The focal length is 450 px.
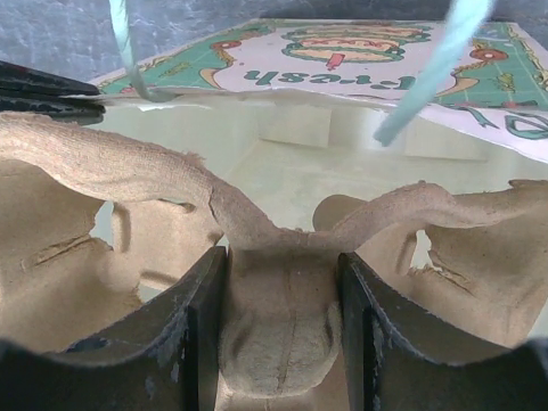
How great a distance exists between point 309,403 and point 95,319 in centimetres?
8.7

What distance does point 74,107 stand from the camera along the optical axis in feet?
0.498

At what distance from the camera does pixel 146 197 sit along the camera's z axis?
116 mm

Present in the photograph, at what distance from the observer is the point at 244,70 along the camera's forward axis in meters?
0.220

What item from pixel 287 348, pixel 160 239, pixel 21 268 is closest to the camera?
pixel 287 348

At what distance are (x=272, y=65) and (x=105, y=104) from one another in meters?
0.094

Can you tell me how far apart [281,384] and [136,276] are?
0.258 ft

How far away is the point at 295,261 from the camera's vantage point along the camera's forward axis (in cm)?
12.7

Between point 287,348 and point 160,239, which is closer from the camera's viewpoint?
point 287,348

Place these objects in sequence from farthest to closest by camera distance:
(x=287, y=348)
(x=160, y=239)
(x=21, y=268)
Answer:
(x=160, y=239)
(x=21, y=268)
(x=287, y=348)

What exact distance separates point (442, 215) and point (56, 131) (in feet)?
0.350

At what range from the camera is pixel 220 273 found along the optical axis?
0.124 metres

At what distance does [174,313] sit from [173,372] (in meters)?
0.017

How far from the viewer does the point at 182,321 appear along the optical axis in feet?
0.285

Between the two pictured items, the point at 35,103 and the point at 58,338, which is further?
the point at 58,338

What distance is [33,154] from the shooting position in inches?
4.49

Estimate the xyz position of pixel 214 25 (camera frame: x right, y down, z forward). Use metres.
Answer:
(-0.053, -0.163, 0.399)

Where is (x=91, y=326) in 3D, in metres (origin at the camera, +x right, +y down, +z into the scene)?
(-0.069, 0.046, 0.171)

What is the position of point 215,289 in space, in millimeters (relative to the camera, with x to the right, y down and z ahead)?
(-15, 22, 117)

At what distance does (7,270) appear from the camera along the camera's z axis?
0.461 feet

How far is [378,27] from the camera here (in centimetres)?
29.8

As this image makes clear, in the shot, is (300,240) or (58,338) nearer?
(300,240)

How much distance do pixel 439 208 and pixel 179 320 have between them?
0.080 m
